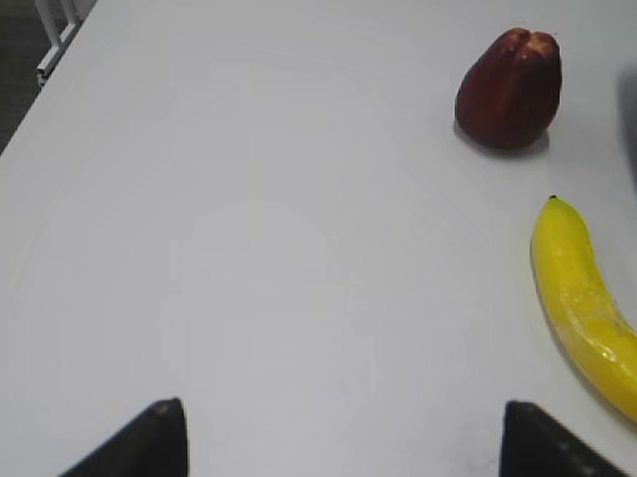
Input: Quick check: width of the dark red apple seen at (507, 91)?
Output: 7.1 cm
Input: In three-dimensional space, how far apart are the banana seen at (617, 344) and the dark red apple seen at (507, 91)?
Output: 19.8 cm
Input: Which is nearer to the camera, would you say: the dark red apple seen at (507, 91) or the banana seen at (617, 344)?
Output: the banana
